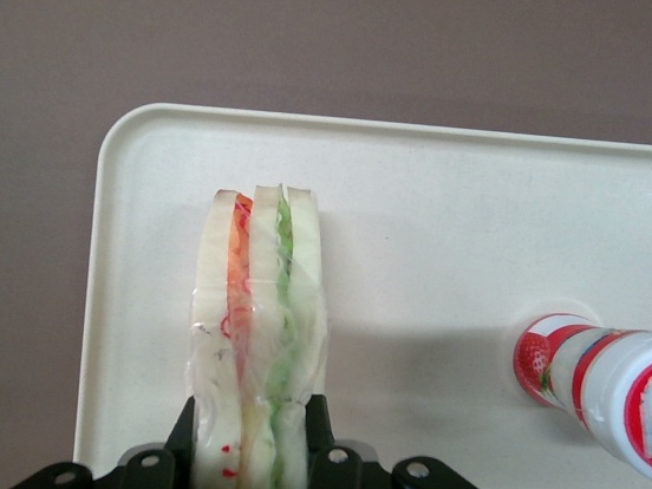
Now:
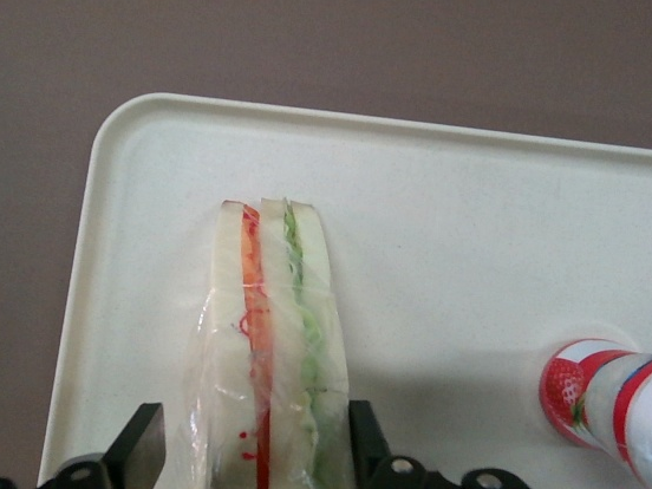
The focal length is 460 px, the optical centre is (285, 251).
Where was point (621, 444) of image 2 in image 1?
[578, 408]
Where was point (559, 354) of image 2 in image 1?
[530, 329]
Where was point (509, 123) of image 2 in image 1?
[485, 118]
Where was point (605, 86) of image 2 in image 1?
[572, 81]
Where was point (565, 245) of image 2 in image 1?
[536, 230]
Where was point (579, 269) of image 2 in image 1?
[548, 252]
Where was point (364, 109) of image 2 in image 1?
[351, 109]
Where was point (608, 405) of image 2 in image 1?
[569, 375]
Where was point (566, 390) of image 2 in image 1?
[535, 361]
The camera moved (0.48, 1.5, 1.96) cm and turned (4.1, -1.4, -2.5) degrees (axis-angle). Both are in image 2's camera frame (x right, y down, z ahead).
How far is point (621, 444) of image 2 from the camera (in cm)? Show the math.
In image 1: (578, 408)
Lens distortion: small
With the camera's turn undone = (578, 408) rotated by (-4.1, 1.4, 2.5) degrees = (595, 462)
Disparity in x = 595 - 621 = -26 px
Pixels from centre = 595 - 285 = 310 px
Depth = (focal length × move right - pixels from centre × move ahead) / disparity = (460 × 0.48 - 310 × 1.96) / (-26) = (220.8 - 607.6) / (-26) = -386.8 / (-26) = 14.9 cm
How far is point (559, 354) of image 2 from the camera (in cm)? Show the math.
In image 1: (530, 329)
Lens distortion: small
With the camera's turn undone = (530, 329) rotated by (-4.1, 1.4, 2.5) degrees = (544, 376)
Disparity in y = 376 - 354 = 22 px
Pixels from centre = 376 - 251 = 125 px
Depth = (focal length × move down - pixels from centre × move ahead) / disparity = (460 × 1.5 - 125 × 1.96) / 22 = (690 - 245) / 22 = 445 / 22 = 20.2 cm
